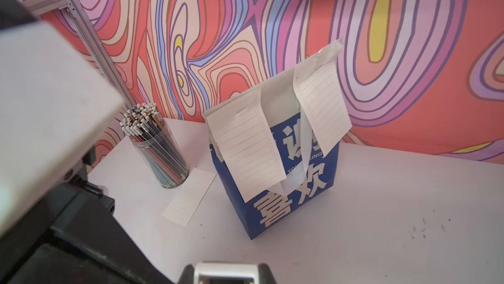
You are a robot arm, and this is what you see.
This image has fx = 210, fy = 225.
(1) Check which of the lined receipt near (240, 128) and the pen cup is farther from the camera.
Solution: The pen cup.
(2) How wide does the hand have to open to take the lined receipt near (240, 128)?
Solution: 2.7 in.
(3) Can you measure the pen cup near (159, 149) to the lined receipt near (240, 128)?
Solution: 9.8 in.
